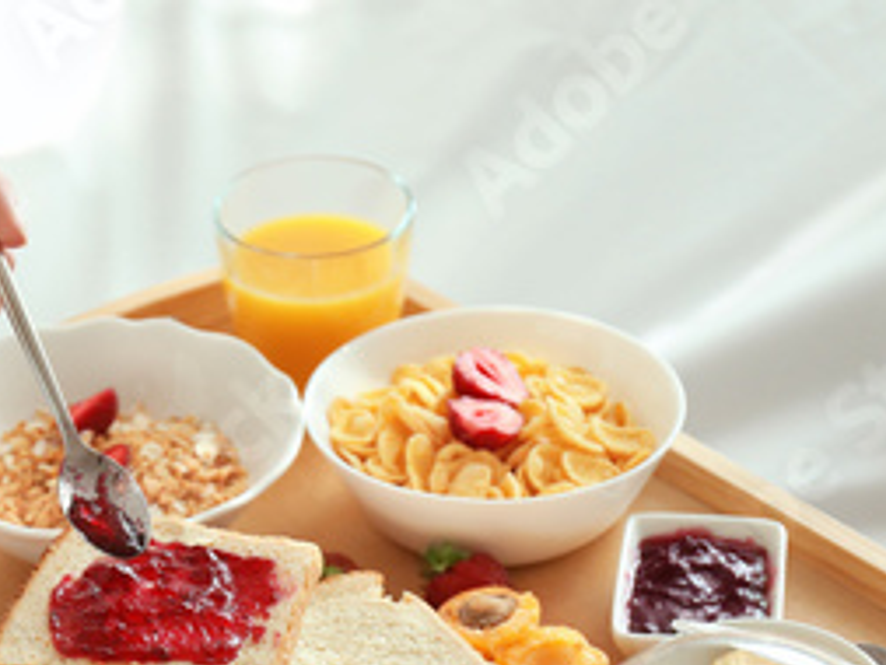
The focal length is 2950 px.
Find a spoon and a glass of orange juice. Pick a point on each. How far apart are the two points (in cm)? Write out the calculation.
Spoon: pixel (82, 463), depth ≈ 113.7 cm
Glass of orange juice: pixel (313, 253), depth ≈ 128.9 cm
Gap in the image plane ≈ 13.8 cm
Depth gap = 128.9 - 113.7 = 15.2 cm
Straight-line distance = √(gap in the image plane² + depth gap²) = √(13.8² + 15.2²) = 20.5 cm
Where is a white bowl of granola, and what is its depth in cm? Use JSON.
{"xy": [155, 425], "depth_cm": 122.5}
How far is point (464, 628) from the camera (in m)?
1.107
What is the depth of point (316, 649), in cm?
109.6
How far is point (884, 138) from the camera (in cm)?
167.0
